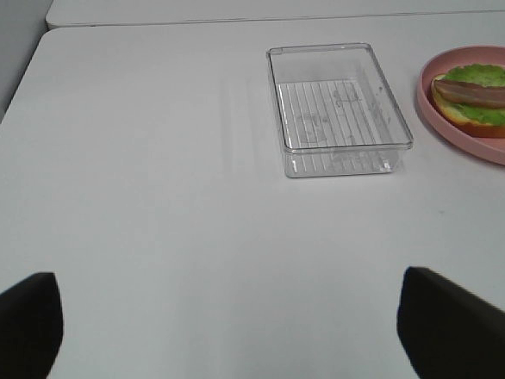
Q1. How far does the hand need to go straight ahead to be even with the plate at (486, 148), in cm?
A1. 33.9 centimeters

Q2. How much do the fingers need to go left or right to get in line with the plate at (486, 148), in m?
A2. right 0.280 meters

